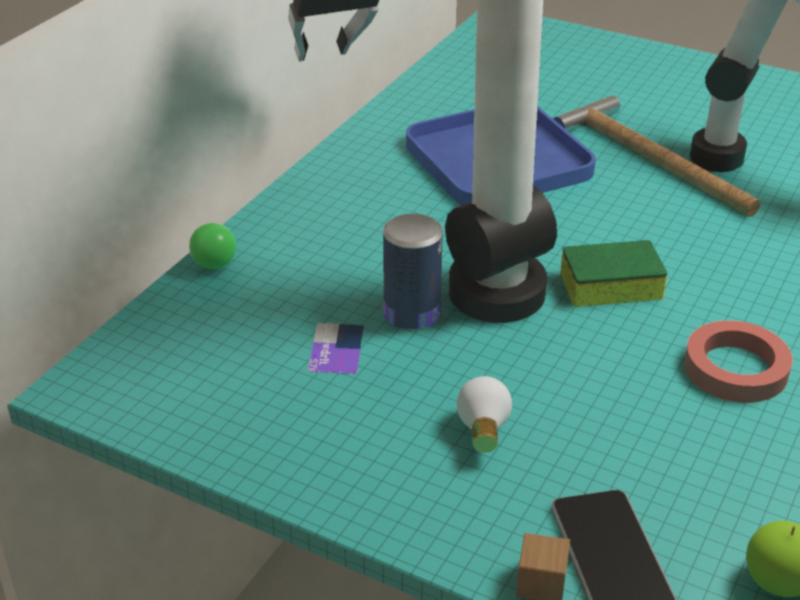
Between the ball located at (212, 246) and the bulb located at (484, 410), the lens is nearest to the bulb.
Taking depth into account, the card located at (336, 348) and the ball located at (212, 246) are 0.21 m apart.
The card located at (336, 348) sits 1.38 m from the camera.
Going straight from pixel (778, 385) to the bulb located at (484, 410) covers 0.33 m.
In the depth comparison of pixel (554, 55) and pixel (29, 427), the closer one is pixel (29, 427).
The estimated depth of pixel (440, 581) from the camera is 1.12 m.
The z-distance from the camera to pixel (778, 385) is 1.31 m.
